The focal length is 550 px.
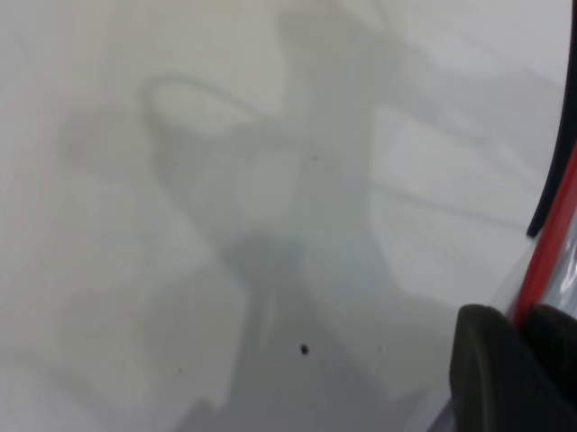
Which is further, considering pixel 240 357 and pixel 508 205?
pixel 508 205

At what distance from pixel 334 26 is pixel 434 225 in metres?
0.131

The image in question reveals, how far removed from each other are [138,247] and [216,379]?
59mm

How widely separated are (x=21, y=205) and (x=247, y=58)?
0.136m

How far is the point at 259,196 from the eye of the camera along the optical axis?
251 millimetres

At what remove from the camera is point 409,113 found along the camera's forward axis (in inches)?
12.81

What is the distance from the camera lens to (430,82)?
13.65 inches

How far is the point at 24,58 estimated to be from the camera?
22.3 cm

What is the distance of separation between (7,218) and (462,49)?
30.4 cm

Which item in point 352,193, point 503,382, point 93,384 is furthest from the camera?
point 352,193

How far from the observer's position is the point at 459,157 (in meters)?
0.330

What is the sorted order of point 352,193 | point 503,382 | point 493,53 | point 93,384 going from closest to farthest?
1. point 503,382
2. point 93,384
3. point 352,193
4. point 493,53

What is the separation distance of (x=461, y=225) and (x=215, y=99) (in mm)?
149

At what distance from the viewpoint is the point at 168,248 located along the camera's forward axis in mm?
221

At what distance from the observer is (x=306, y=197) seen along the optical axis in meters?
0.264

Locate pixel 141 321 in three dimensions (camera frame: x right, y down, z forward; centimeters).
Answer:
(-5.6, 3.7, 20.4)

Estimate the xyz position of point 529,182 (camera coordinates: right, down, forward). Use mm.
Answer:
(148, -26, 351)

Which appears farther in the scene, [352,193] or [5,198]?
[352,193]

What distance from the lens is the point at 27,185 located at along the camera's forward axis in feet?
0.669

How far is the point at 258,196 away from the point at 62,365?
107mm

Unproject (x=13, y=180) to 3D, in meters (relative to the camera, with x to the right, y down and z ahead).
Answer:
(-0.102, -0.015, 0.202)

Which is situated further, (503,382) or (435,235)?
(435,235)

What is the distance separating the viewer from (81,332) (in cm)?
19.3
